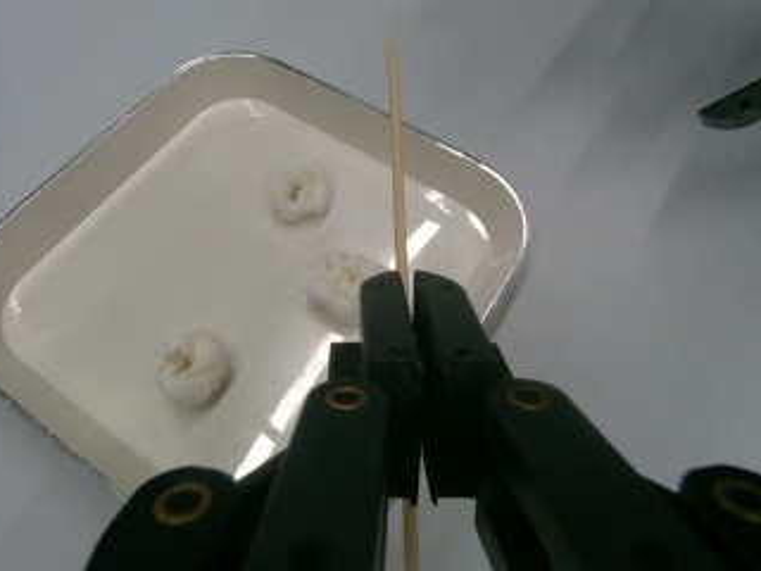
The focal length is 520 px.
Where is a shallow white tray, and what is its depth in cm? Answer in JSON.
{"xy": [146, 253], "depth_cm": 18.5}
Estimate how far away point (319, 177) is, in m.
0.189
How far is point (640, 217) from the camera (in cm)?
19.5
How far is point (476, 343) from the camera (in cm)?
7.9
